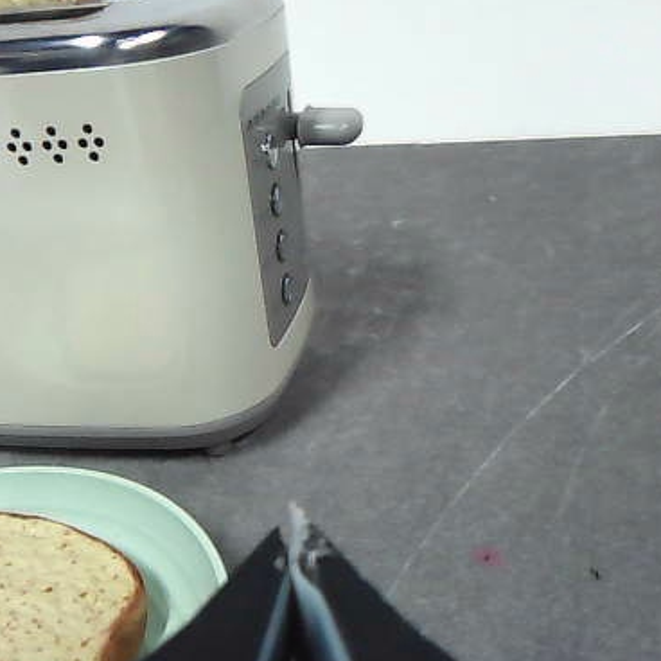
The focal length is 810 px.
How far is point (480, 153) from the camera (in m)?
0.701
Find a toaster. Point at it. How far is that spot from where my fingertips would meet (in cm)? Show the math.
Where the fingertips would meet: at (295, 546), depth ≈ 13.4 cm
Toaster: at (13, 250), depth ≈ 31.3 cm
Ahead = object depth − fingertip depth = 31.3 − 13.4 = 17.9 cm
Right of the fingertips ≈ -10.9 cm
Down from the fingertips ≈ -8.0 cm
Total distance = √(ahead² + right² + down²) = √(17.9² + (-10.9)² + (-8.0)²) = 22.4 cm
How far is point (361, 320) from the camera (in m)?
0.465
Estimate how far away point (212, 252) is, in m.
0.314
